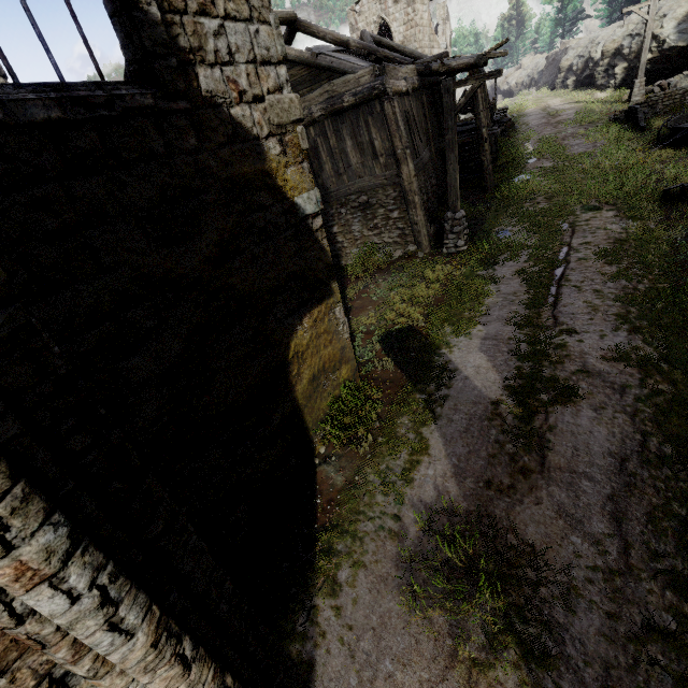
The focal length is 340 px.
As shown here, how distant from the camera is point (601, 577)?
4.03 meters

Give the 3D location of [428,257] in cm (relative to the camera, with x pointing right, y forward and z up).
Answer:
(292, 1191, 300)

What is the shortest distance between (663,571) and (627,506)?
29.6 inches

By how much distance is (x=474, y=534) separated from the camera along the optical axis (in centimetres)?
475

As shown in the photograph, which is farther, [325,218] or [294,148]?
[325,218]

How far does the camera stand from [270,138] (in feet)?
15.9

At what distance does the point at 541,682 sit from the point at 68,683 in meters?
4.25

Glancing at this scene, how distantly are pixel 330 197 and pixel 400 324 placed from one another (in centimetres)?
623

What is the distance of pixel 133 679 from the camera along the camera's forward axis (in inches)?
74.0

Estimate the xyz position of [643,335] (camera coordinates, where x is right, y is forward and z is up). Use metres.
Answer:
(5.75, 6.61, 0.15)

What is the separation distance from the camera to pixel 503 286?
360 inches

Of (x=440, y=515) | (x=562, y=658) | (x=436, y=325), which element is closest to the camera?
(x=562, y=658)

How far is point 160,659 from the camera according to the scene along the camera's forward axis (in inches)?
72.7

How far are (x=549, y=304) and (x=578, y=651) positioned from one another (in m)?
6.52

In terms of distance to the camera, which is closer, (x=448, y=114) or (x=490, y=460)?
(x=490, y=460)

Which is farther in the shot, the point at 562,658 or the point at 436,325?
the point at 436,325

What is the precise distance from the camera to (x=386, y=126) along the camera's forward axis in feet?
35.2

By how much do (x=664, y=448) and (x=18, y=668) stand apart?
694 centimetres

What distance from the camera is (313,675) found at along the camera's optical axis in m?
4.06

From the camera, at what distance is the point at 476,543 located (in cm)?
427

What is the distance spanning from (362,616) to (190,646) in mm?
3071

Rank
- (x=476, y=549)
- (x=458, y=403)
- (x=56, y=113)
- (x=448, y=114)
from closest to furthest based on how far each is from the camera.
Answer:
(x=56, y=113) → (x=476, y=549) → (x=458, y=403) → (x=448, y=114)

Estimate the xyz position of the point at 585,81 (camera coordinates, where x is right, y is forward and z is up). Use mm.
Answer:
(22362, 31875, 24354)
